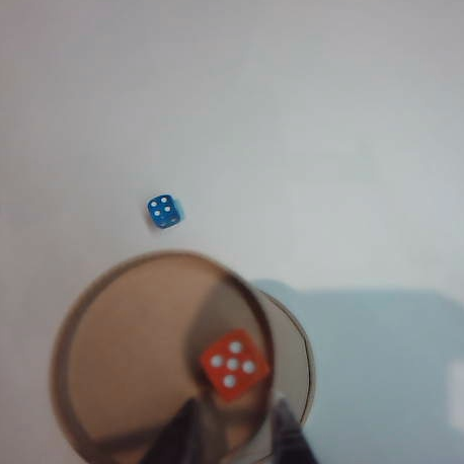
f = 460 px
### Suppose a coordinate system puts the orange die @ (x=234, y=365) at a lower x than the blue die @ (x=162, y=208). Toward which image side, right or left, does x increase?
Left.

### Is the blue die @ (x=162, y=208)'s center x pixel coordinate greater than the orange die @ (x=234, y=365)'s?
No.

### If they were exactly equal in size, which would fill more of the frame: the blue die @ (x=162, y=208) or the orange die @ (x=234, y=365)?
The orange die.

